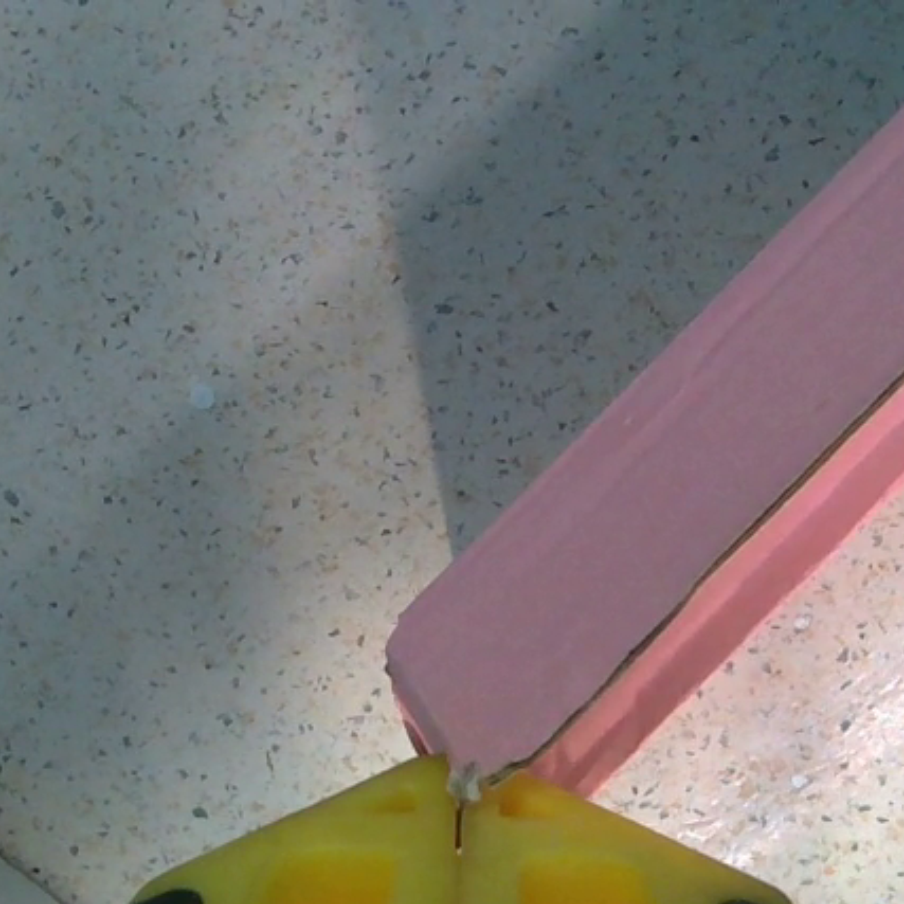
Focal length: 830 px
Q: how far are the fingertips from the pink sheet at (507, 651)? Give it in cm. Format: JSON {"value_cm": 2}
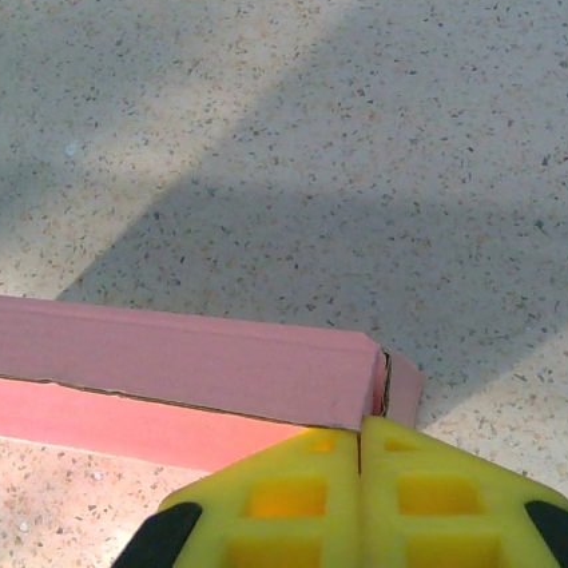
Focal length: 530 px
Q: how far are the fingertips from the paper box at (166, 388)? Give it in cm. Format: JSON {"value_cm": 4}
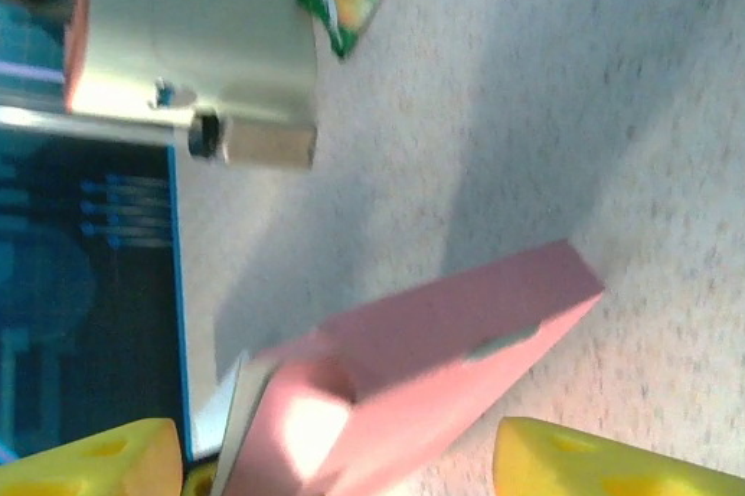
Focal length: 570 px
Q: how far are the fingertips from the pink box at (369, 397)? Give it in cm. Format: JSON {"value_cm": 7}
